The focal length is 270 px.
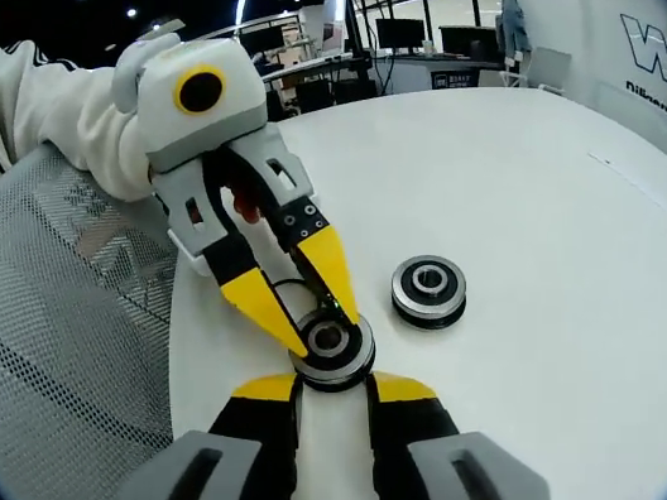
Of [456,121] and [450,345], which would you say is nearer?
[450,345]

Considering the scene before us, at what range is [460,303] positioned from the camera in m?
0.126

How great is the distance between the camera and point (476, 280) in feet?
0.494

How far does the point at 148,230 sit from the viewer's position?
0.231 metres

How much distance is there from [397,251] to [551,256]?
12.1 centimetres

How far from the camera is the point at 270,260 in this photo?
0.199 m

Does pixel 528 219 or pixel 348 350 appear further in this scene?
pixel 528 219

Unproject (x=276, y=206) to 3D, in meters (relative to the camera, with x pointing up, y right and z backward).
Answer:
(0.022, -0.029, -0.132)

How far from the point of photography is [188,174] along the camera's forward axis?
125 mm

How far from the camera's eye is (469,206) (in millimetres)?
206

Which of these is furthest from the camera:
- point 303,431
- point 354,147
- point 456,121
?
point 456,121

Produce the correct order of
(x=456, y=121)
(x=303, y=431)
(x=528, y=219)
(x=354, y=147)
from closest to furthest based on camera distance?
(x=303, y=431) < (x=528, y=219) < (x=354, y=147) < (x=456, y=121)

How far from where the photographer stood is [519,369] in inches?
4.06

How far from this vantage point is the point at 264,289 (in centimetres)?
11.6

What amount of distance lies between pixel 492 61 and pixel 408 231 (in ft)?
8.231

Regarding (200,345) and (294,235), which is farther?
(200,345)

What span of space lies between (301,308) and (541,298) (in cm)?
15.3

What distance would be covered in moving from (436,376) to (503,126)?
424 mm

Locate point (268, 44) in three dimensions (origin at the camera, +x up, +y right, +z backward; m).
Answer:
(2.558, -0.792, -2.541)

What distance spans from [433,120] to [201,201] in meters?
0.404

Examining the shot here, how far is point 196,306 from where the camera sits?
17.6cm

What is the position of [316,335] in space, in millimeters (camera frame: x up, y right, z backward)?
(-41, -8, -124)

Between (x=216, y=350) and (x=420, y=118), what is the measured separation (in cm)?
45.0
